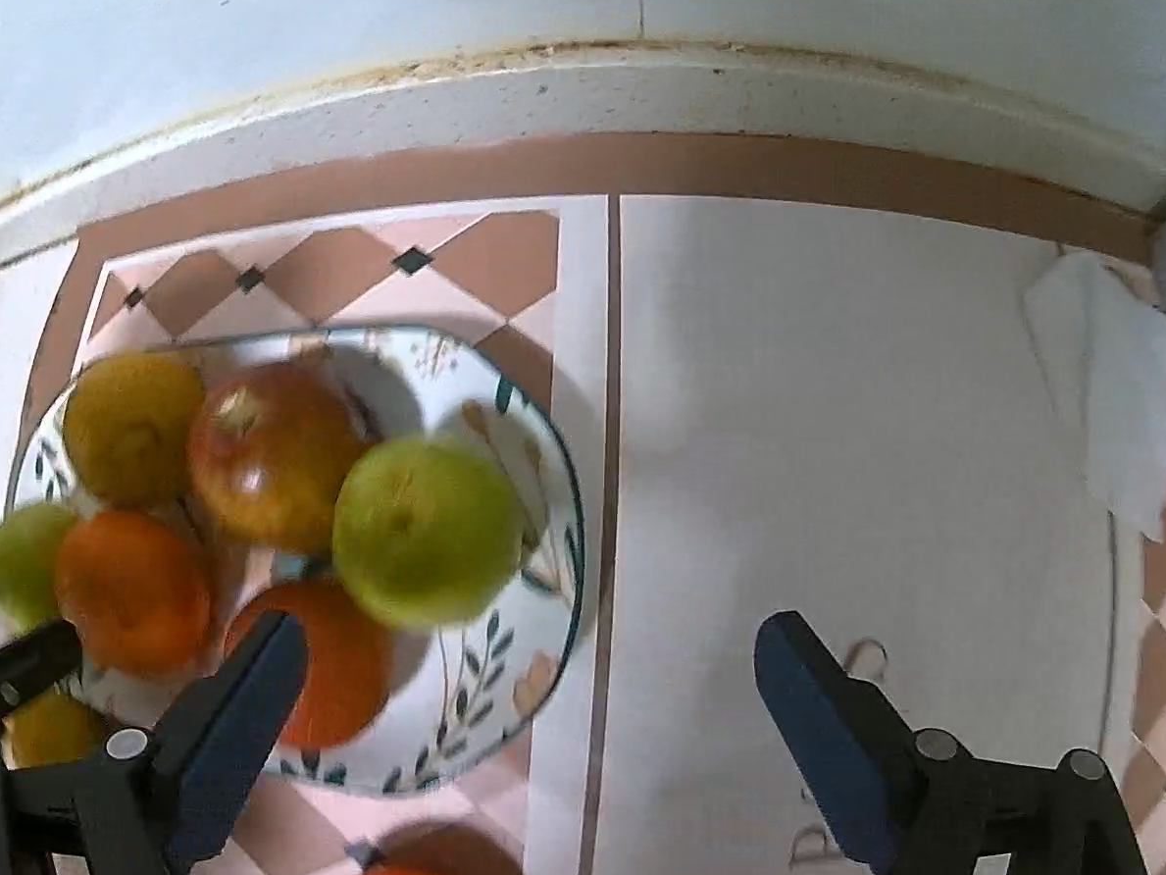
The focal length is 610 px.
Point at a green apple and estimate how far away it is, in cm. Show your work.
Pixel: (426, 539)
Opposite edges: (333, 525), (521, 541)
Span in pixels = √((521 − 333)² + (541 − 525)²) = 189 px
Actual span ≈ 5.0 cm
Depth = focal length × actual span ÷ span in pixels = 610 × 5.0 ÷ 189 = 16.1 cm
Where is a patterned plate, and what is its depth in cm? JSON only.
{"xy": [470, 685], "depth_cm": 18.5}
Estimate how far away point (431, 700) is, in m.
0.187
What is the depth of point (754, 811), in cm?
17.1
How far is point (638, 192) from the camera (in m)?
0.229
